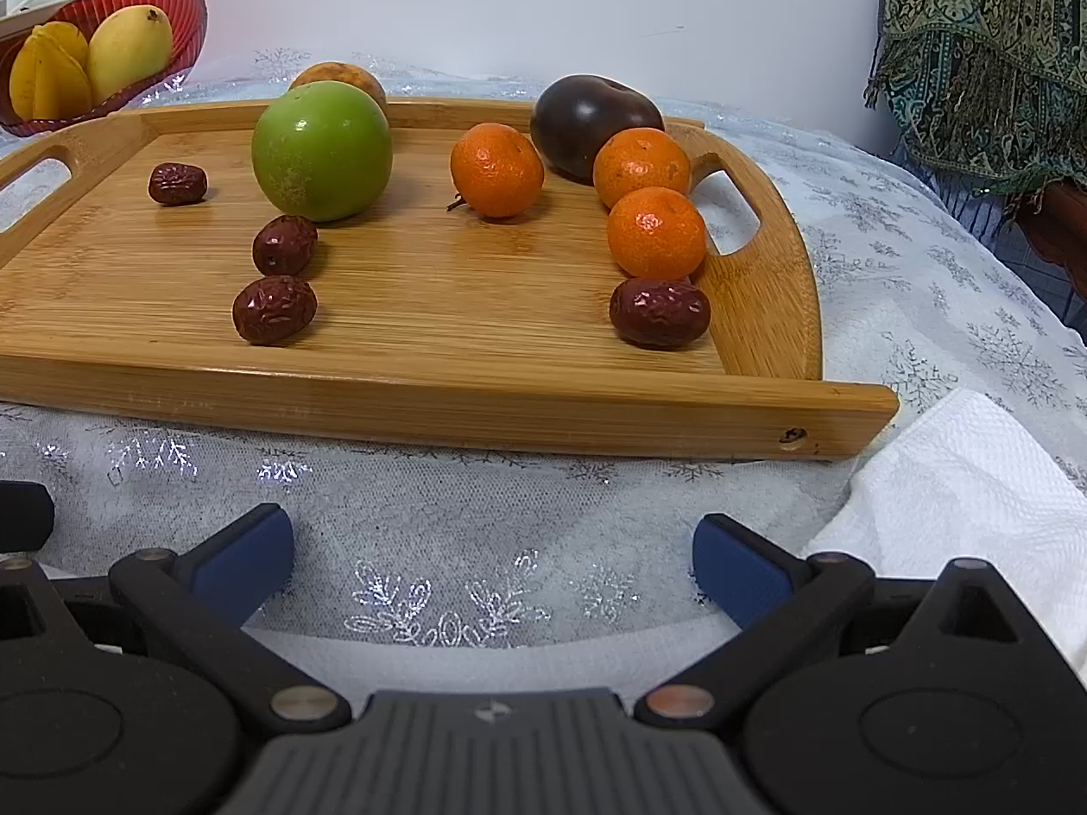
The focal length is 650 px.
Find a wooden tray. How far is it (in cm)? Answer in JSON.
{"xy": [457, 329], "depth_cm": 20.2}
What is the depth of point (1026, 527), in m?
0.14
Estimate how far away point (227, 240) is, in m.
0.24
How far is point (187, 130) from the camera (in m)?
0.36
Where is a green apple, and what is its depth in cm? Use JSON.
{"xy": [322, 142], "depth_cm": 22.6}
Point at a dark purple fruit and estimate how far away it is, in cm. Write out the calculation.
Pixel: (654, 313)
Edge pixels: (610, 310), (710, 318)
Apparent size = sqrt((710 - 610)^2 + (318 - 310)^2) = 100 px
Physical size ≈ 3.1 cm
Distance from the camera = focal length * physical size / apparent size = 650 * 3.1 / 100 = 20.1 cm
